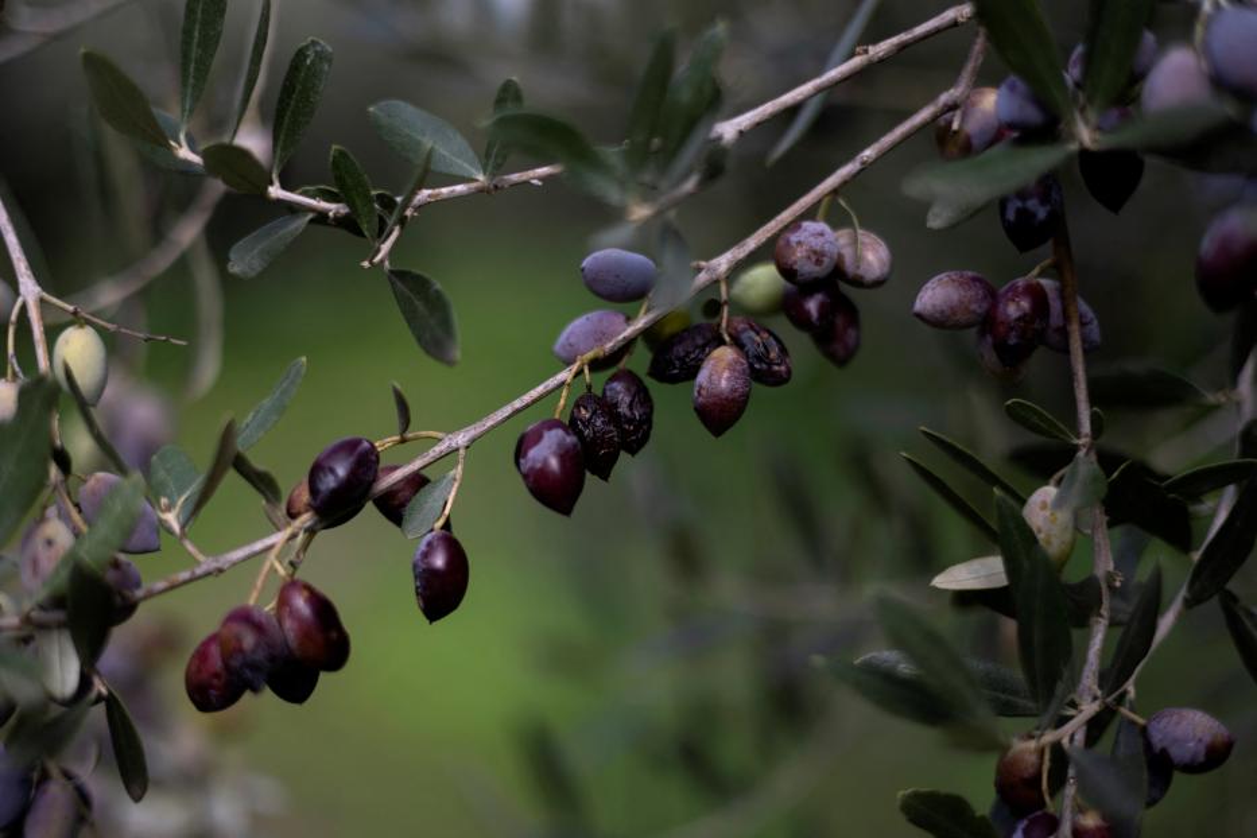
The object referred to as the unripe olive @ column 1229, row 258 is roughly 23 mm long.
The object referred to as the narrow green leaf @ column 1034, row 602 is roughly 46 mm long.
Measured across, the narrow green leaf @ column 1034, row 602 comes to 10 mm.
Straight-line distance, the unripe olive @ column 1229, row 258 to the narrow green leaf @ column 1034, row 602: 85 mm.
